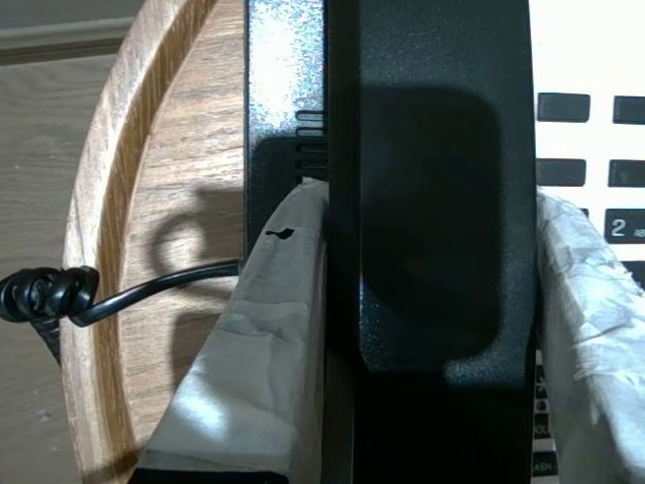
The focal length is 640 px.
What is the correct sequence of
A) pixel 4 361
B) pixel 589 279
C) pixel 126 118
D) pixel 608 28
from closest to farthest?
pixel 589 279 < pixel 608 28 < pixel 126 118 < pixel 4 361

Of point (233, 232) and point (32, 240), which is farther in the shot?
point (32, 240)

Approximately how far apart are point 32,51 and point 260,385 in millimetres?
795

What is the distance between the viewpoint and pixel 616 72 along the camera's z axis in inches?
6.51

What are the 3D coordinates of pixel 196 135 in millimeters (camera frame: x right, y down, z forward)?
(-40, -34, 206)

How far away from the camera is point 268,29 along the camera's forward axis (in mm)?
169

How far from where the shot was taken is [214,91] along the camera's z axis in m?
0.21

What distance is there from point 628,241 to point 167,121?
14.3cm

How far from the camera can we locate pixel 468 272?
0.10 m

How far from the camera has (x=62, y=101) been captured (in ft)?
2.58

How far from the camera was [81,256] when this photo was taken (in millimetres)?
198

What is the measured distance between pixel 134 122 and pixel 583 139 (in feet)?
0.44

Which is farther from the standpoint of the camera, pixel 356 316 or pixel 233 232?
pixel 233 232

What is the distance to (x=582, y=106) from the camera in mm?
166

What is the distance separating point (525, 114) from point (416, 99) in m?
0.02

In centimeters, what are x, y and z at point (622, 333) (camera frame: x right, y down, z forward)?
(3.6, 1.1, 7.4)

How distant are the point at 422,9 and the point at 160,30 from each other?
0.12m

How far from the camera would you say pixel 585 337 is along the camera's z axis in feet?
0.24

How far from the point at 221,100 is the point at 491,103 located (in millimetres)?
126

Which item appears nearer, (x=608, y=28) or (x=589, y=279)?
(x=589, y=279)

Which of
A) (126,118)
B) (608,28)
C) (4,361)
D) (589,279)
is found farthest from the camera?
(4,361)

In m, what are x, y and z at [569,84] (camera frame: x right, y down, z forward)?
(0.066, -0.042, 0.165)

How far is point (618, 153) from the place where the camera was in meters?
0.17
